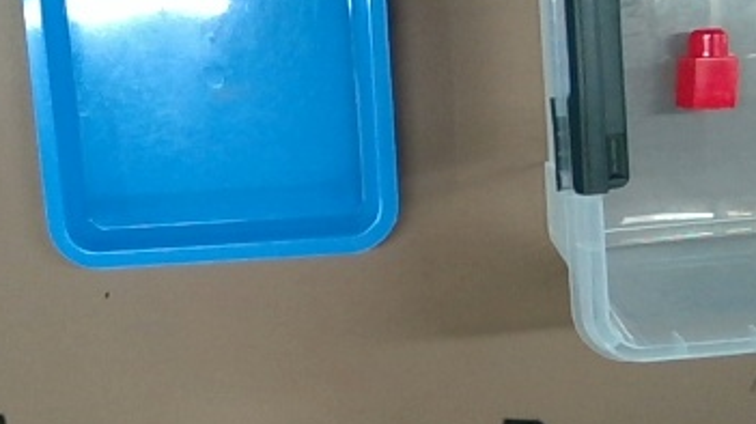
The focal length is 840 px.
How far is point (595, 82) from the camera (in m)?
0.459
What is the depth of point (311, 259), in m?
0.654
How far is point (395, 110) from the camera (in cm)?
63.8
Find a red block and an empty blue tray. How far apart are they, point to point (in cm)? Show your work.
Red block: pixel (705, 69), depth ≈ 59.2 cm
Empty blue tray: pixel (207, 37), depth ≈ 63.6 cm
Offset across the image ≈ 36.0 cm
Depth offset = 63.6 − 59.2 = 4.4 cm
Total distance = √(offset across the image² + depth offset²) = √(36.0² + 4.4²) = 36.3 cm
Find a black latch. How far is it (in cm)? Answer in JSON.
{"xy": [584, 24], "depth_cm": 45.3}
